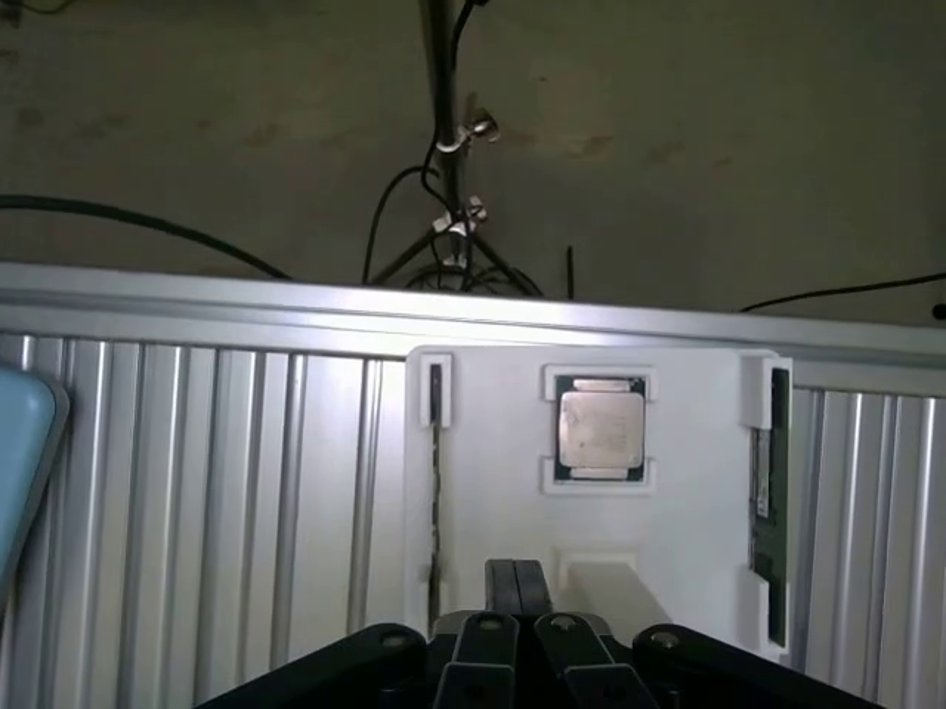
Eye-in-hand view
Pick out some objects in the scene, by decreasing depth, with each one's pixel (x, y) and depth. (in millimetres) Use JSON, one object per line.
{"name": "black cable", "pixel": [472, 284], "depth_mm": 1111}
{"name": "black cable", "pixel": [422, 276], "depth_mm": 1064}
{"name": "black tripod stand", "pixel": [442, 170], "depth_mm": 551}
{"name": "white plastic tray", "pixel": [673, 544], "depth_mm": 301}

